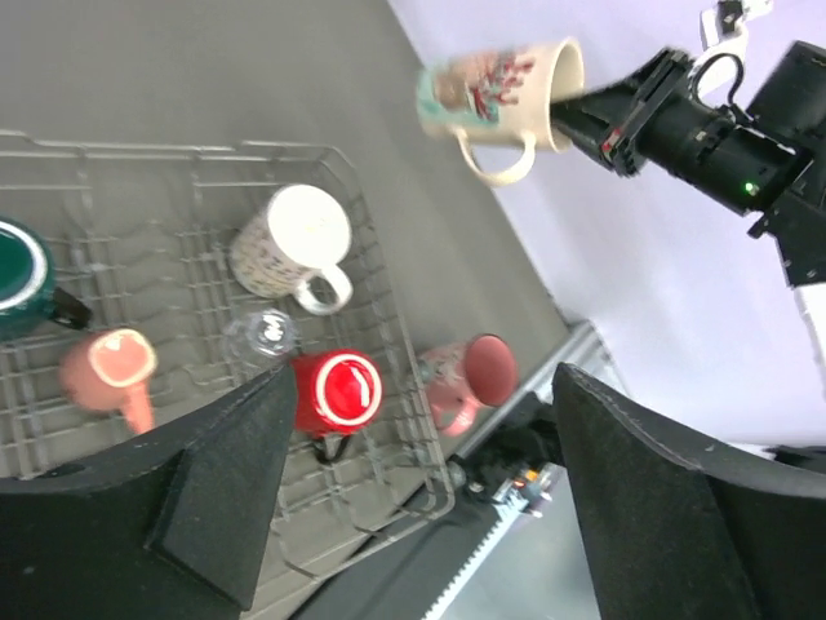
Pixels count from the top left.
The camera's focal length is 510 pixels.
**Question:** Which direction, left or right, is a sideways-moving arm going if it passes over the red mug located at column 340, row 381 before the dark teal cup?
A. right B. left
**Answer:** B

**Question:** From the camera's view, the space between the dark teal cup and the red mug lies on which side of the dark teal cup, left or right?
A. right B. left
**Answer:** A

